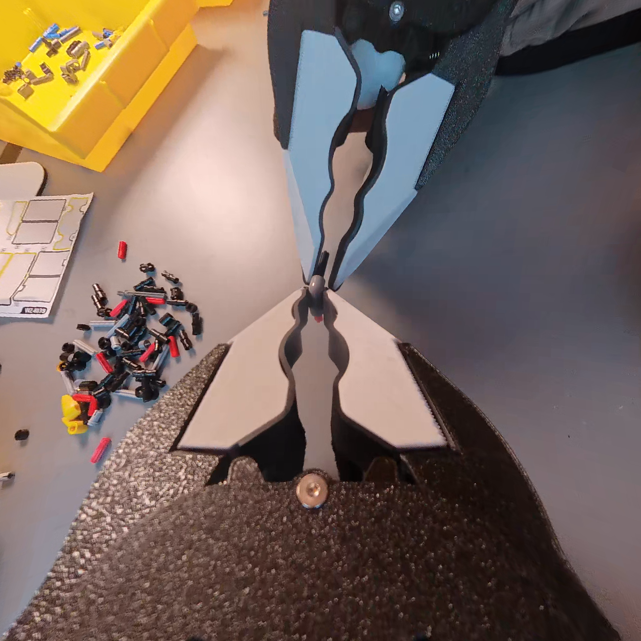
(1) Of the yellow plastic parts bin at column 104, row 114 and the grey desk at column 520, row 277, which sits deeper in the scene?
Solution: The yellow plastic parts bin, by depth.
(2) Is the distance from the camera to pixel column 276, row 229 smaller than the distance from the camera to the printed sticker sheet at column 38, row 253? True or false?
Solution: True
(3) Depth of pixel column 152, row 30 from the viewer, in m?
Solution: Roughly 0.244 meters from the viewpoint.
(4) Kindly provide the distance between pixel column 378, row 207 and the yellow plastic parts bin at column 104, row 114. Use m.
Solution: About 0.275 meters, straight-line.
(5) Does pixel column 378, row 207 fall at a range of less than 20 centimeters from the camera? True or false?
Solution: True
